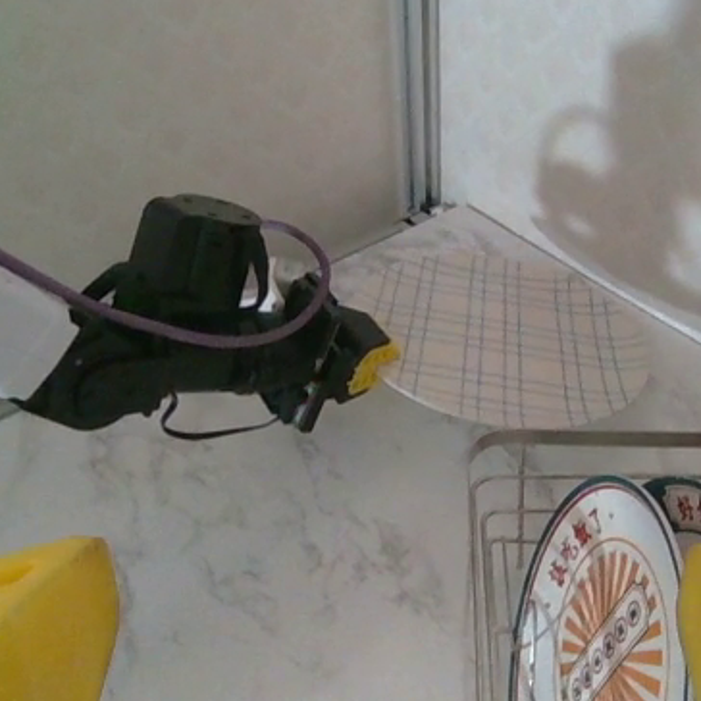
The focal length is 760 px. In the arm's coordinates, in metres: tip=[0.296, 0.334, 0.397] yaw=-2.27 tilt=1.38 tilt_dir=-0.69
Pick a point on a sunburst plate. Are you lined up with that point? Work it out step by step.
Sunburst plate: pixel (605, 628)
Where the gripper would land if it went straight down: below the image
Gap right in the image ≈ 0.093 m
Gap up in the image ≈ 0.152 m
Image right, in the arm's axes = (cos(yaw), sin(yaw)) = (cos(-2.27), sin(-2.27)) = (-0.644, -0.765)
Image up, in the arm's axes = (-sin(yaw), cos(yaw)) = (0.765, -0.644)
Move = gap right × image right + gap up × image up = 0.093 × (-0.644, -0.765) + 0.152 × (0.765, -0.644) = (0.056, -0.169) m
Goal = tip + move = (0.296, 0.334) + (0.056, -0.169) = (0.352, 0.165) m
Length of the move = √(0.056² + (-0.169)²) = 0.178 m
Lined up (within 0.02 m)? 0.178 ≥ 0.02, so no
